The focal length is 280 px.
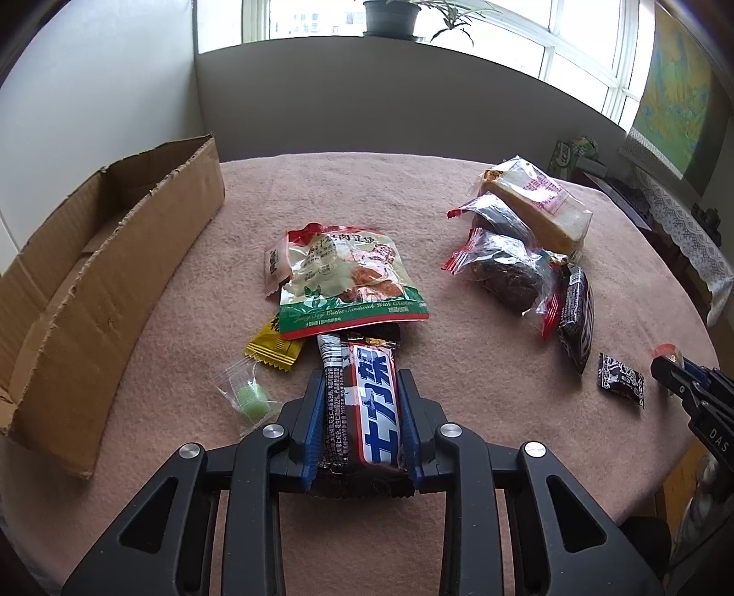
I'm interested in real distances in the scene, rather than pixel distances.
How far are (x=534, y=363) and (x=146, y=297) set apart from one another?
234 millimetres

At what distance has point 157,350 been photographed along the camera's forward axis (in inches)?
5.05

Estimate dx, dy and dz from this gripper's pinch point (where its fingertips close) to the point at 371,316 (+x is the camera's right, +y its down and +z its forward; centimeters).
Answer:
(0.5, -2.9, 0.8)

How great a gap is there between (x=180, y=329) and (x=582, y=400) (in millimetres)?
240

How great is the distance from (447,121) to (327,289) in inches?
29.79

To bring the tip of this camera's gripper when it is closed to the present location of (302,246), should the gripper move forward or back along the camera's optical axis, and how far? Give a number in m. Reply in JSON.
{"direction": "forward", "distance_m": 0.045}

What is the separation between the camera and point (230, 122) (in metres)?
0.578

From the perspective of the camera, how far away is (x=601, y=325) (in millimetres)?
159

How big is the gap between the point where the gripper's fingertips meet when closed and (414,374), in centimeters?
2.6

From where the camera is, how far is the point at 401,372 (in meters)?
0.112

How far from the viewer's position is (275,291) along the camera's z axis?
162mm

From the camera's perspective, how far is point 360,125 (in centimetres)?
64.7

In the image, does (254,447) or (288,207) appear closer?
(254,447)

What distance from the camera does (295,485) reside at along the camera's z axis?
0.063 metres

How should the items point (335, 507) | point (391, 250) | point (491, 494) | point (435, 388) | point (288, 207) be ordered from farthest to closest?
point (288, 207) > point (391, 250) > point (435, 388) > point (335, 507) > point (491, 494)

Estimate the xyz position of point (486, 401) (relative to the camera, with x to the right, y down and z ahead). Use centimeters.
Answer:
(6.2, 4.8, 12.4)

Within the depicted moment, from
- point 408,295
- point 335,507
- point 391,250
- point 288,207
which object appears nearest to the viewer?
point 335,507

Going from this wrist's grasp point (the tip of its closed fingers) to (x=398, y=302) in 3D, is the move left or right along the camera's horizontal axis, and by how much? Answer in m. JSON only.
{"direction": "right", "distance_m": 0.019}

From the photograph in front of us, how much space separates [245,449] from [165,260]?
14.5cm

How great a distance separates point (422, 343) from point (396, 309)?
0.076 ft

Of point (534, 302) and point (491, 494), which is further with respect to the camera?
point (534, 302)

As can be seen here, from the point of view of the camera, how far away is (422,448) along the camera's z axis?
7.1 centimetres

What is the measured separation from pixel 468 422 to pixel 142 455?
15.9 centimetres

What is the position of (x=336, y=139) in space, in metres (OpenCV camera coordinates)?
(-0.068, -0.448, 0.669)

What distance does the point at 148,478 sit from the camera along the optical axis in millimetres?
83

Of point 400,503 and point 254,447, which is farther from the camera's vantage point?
point 400,503

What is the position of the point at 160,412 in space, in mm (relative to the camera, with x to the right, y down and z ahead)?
(-100, 54, 107)
